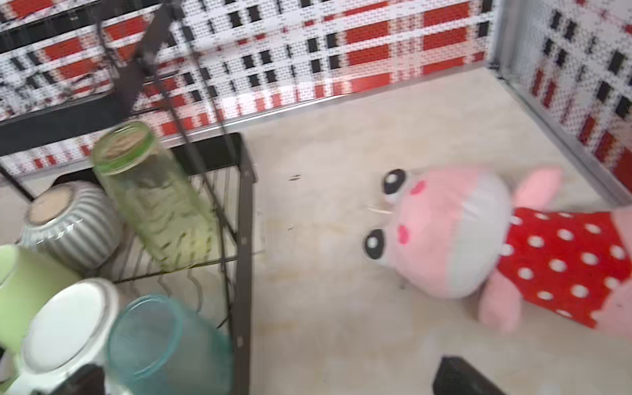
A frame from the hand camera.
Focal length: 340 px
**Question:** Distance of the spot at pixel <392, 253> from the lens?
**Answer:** 13.1 inches

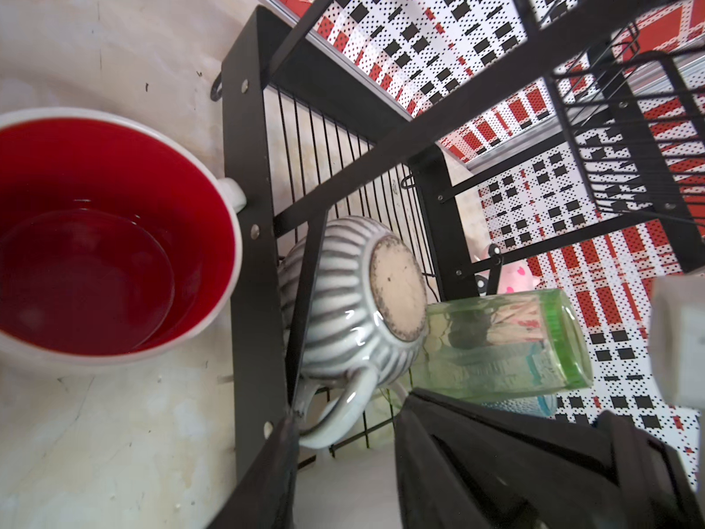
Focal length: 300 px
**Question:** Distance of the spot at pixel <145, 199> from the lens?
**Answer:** 5.6 inches

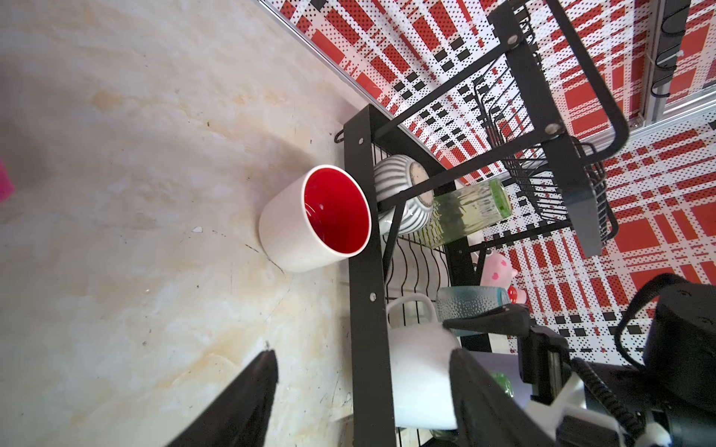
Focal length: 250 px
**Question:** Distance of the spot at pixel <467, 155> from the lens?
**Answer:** 30.6 inches

